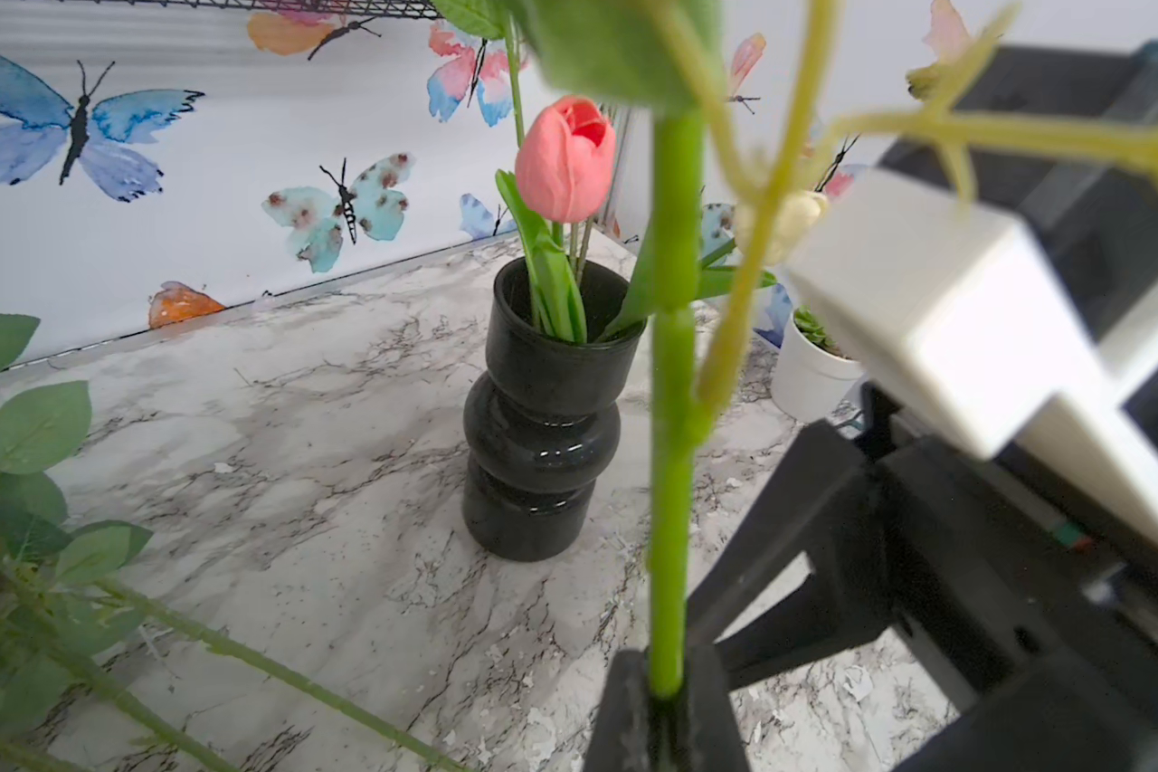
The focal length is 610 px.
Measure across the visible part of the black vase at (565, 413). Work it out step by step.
Actual span ≈ 9.8 cm
Edges: (469, 394), (619, 425)
Span in the image = √((619 − 469)² + (425 − 394)²) = 153 px
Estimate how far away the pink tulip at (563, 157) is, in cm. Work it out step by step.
Actual span ≈ 3.2 cm
Edges: (522, 144), (612, 174)
Span in the image = √((612 − 522)² + (174 − 144)²) = 95 px
Distance = focal length × actual span / span in the image = 610 × 3.2 / 95 = 20.5 cm
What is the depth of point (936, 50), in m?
0.608
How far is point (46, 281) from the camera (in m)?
0.440
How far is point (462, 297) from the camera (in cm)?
63.7
